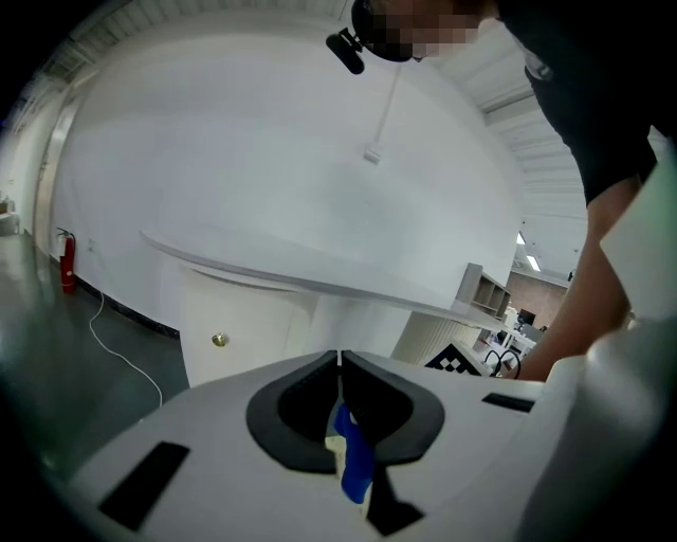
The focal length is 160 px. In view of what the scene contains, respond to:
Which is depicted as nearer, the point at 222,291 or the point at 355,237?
the point at 222,291

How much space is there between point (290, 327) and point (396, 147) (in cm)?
99.9

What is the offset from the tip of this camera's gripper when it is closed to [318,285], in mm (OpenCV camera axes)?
(-35, -37, 112)

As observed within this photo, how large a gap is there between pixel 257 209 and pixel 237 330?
0.590m

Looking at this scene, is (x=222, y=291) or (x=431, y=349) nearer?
(x=222, y=291)

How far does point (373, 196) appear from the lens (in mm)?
763

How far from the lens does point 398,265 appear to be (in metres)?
0.888

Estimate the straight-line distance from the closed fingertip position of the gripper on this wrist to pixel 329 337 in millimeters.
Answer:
860

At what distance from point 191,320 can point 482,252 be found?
5.636 ft

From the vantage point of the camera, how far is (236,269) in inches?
7.11

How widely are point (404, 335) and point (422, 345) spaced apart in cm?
11.0

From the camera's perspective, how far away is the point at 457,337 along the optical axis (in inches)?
18.07

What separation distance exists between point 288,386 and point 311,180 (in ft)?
2.597

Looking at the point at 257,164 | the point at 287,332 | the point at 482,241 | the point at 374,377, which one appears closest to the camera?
the point at 374,377

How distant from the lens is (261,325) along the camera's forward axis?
11.12 inches

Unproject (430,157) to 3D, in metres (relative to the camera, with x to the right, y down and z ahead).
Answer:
(0.566, -0.718, 0.777)

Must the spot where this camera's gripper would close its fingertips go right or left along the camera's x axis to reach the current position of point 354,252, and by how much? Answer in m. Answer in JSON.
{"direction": "right", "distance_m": 0.078}

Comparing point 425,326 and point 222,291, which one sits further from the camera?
point 425,326

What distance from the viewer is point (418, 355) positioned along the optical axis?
1.734 feet

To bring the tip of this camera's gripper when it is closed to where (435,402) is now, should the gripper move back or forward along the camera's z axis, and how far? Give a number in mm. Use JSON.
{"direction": "back", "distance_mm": 62}

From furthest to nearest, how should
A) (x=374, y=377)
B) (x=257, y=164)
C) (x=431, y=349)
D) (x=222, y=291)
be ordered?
(x=257, y=164), (x=431, y=349), (x=222, y=291), (x=374, y=377)

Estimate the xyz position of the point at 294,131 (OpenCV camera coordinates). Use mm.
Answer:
(-207, -674, 598)

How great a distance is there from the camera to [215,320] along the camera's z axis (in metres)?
0.241

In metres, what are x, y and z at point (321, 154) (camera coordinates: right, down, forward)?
(-0.081, -0.569, 0.655)

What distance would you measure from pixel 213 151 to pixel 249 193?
0.298 meters

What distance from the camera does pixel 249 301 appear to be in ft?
0.843

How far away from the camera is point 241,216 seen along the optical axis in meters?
0.645
